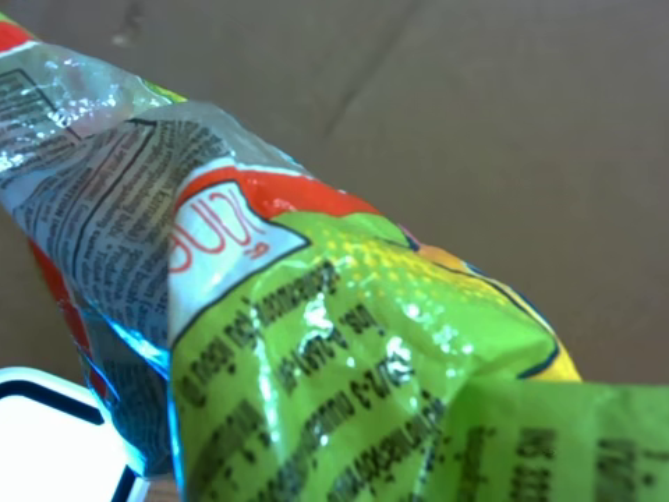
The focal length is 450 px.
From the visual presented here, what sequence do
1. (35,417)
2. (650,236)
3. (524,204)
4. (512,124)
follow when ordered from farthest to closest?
(650,236) → (524,204) → (512,124) → (35,417)

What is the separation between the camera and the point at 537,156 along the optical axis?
25.1 centimetres

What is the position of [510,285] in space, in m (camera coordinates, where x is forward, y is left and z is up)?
(0.296, -0.111, -0.022)

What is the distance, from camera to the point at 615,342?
0.343 meters

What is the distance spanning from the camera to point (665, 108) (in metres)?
0.248

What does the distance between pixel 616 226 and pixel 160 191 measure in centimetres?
29.3

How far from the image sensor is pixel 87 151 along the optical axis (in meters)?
0.072

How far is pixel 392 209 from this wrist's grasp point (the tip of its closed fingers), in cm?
17.3

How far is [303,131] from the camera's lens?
222 millimetres

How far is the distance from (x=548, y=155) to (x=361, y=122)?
0.105 meters

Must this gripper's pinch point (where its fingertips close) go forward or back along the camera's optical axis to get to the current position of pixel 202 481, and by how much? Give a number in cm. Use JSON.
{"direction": "back", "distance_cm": 4.5}

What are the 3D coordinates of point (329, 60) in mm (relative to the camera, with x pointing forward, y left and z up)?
(207, 3, 87)

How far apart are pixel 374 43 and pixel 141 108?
0.505 ft

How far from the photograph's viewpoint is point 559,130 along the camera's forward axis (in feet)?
0.803

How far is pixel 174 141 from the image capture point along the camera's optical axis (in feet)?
0.227

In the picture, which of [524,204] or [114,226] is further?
[524,204]

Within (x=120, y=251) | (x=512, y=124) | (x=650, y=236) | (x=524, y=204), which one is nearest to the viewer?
(x=120, y=251)

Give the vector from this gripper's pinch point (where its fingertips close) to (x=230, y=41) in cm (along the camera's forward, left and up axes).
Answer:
(10.1, 3.8, 12.7)

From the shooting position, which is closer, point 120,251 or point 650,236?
point 120,251

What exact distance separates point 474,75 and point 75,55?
0.620 ft

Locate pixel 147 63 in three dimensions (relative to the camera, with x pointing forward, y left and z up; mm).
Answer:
(194, 84, 84)

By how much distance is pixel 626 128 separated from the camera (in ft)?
0.823

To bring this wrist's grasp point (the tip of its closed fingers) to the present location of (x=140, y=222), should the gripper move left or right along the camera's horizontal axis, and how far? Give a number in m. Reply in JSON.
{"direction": "left", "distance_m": 0.021}

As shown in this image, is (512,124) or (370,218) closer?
(370,218)

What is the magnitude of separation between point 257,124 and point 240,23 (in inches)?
1.78

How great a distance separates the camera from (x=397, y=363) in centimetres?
5.6
